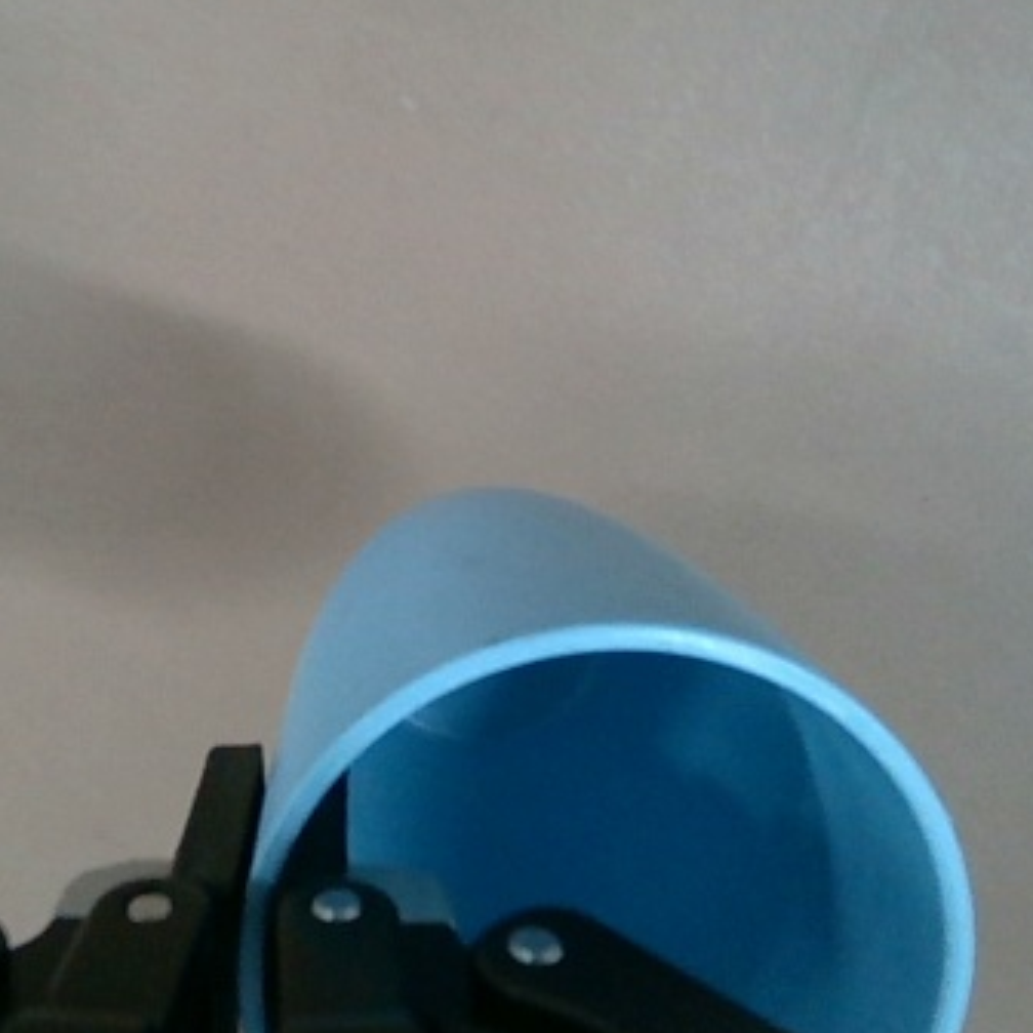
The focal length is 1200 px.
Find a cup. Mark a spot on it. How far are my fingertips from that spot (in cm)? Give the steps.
Where the fingertips would meet: at (273, 866), depth ≈ 16.4 cm
Cup: at (647, 807), depth ≈ 18.9 cm
Ahead = object depth − fingertip depth = 18.9 − 16.4 = 2.5 cm
Right of the fingertips ≈ 5.8 cm
Down from the fingertips ≈ 0.0 cm
Straight-line distance = √(ahead² + right² + down²) = √(2.5² + 5.8² + 0.0²) = 6.3 cm
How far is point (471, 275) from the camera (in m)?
0.295
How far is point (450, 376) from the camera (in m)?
0.301
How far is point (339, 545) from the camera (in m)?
0.313
